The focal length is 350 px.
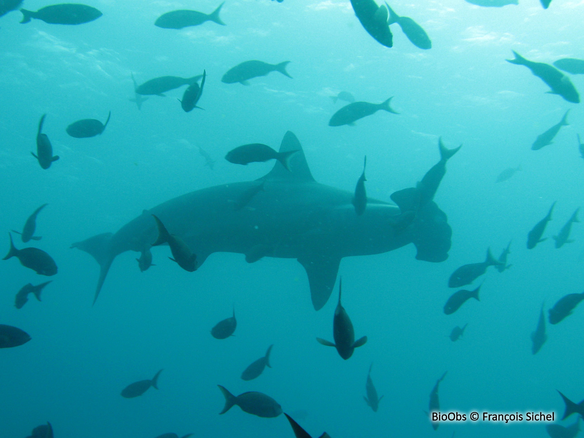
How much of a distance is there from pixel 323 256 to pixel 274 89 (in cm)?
1794

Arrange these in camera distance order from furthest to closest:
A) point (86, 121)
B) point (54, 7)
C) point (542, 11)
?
point (542, 11) → point (86, 121) → point (54, 7)

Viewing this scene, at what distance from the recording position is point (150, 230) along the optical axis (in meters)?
6.17

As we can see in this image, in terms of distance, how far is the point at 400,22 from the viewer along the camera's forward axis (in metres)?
5.13

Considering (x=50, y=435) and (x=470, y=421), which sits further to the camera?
(x=470, y=421)

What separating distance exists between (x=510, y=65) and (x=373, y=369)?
4736 centimetres

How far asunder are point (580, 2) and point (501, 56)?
366cm

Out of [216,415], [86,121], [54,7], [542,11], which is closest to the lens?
[54,7]

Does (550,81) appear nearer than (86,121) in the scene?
Yes

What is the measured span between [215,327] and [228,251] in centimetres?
153

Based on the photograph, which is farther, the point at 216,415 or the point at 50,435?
the point at 216,415

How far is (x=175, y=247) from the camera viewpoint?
3443mm

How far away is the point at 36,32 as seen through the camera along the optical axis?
723 inches

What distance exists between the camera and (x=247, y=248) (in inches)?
245

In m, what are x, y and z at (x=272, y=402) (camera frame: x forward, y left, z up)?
(4.58, 0.25, -2.41)

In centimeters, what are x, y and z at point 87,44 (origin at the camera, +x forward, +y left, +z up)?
(1917, 1123, 955)

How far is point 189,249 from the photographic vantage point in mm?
3520

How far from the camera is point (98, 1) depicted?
16391 mm

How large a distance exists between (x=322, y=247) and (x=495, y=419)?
6.10m

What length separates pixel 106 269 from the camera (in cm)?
712

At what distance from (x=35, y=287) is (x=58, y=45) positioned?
1901 cm

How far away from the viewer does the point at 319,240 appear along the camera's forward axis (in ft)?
19.4

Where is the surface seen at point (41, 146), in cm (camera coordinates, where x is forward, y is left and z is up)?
(437, 314, 90)
